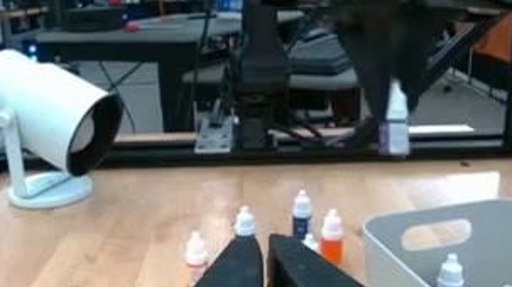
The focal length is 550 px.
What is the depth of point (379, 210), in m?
0.59
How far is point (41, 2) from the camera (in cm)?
431.0
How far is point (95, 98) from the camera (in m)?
0.60
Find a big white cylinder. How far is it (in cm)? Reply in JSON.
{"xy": [65, 112], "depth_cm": 58.3}
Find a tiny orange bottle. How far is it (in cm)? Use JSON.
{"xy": [332, 223], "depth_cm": 48.7}
